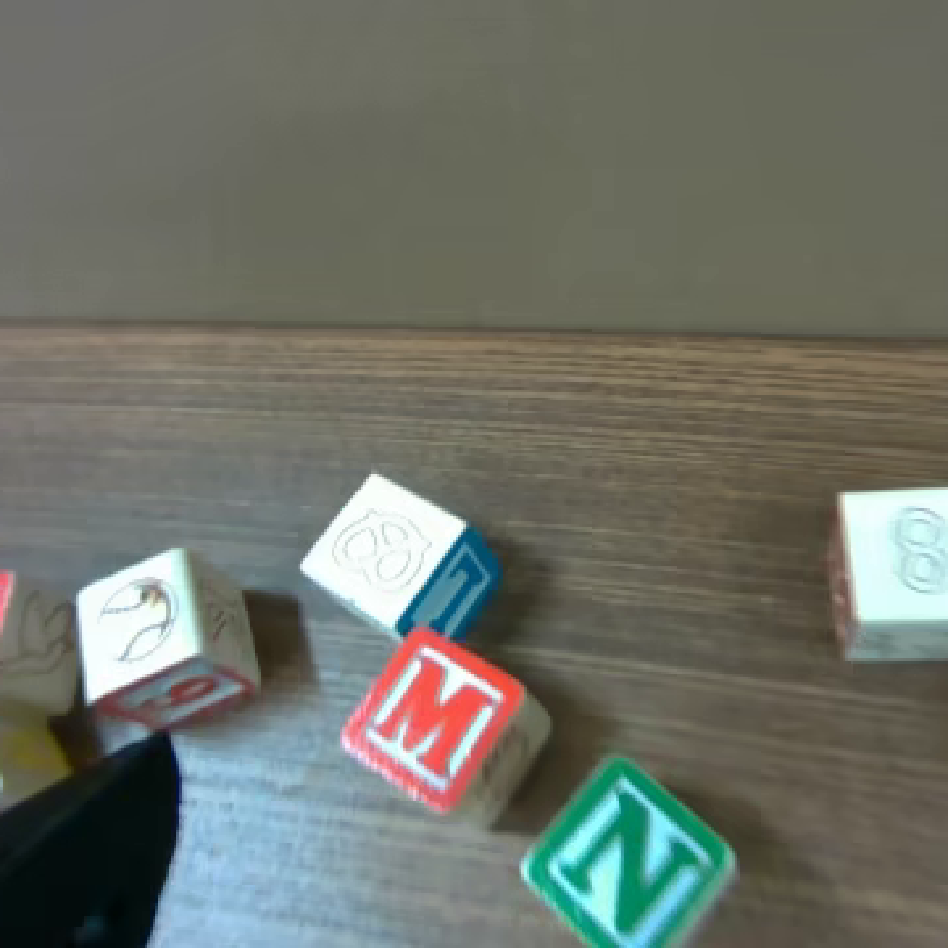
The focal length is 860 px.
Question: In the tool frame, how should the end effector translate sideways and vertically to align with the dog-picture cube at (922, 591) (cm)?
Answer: right by 6.8 cm, then down by 2.2 cm

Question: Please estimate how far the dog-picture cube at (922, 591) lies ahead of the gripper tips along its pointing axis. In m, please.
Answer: 0.075 m

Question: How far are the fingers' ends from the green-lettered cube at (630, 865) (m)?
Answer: 0.073 m

